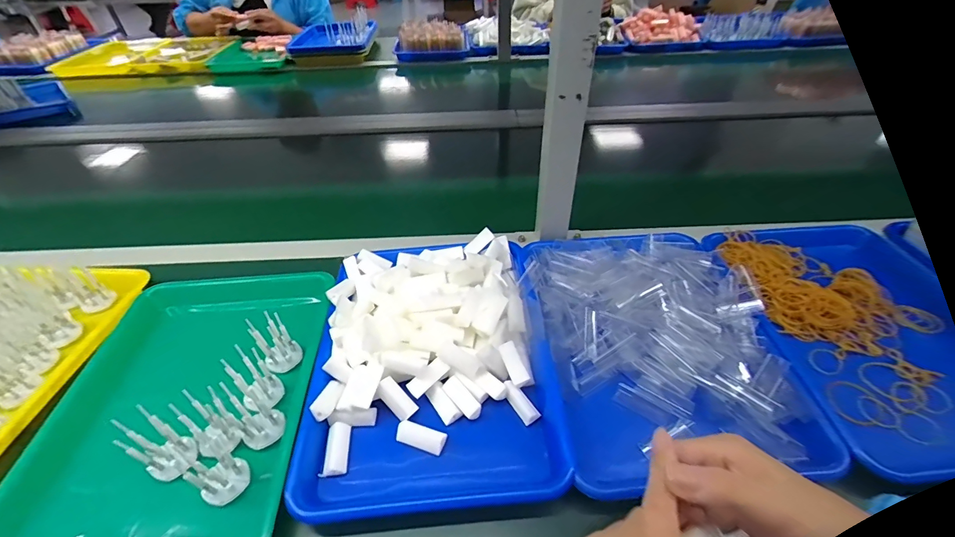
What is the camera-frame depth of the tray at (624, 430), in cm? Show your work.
Edges: (512, 245), (849, 470)
True size across the view ≈ 45.5 cm
Size in the image = sqrt((849 - 512)^2 + (470 - 245)^2) = 405 px
Focal length ≈ 410 px
Depth = focal length * true size / size in the image = 410 * 45.5 / 405 = 46.1 cm
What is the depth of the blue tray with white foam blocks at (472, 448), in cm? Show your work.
Edges: (291, 458), (574, 460)
True size across the view ≈ 31.0 cm
Size in the image = sqrt((574 - 291)^2 + (460 - 458)^2) = 283 px
Depth = focal length * true size / size in the image = 410 * 31.0 / 283 = 44.9 cm
